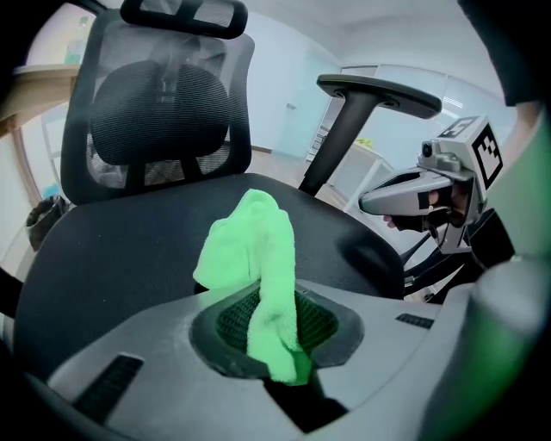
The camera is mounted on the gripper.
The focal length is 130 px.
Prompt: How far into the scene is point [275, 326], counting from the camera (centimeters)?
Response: 8.6 cm.

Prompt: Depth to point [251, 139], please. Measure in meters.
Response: 2.201 m.

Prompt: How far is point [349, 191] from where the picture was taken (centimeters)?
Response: 198.8 cm.

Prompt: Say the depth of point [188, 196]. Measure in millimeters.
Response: 196 mm.

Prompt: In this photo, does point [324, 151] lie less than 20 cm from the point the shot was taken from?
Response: Nope.

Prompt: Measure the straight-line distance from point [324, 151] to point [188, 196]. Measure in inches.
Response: 10.9 in.

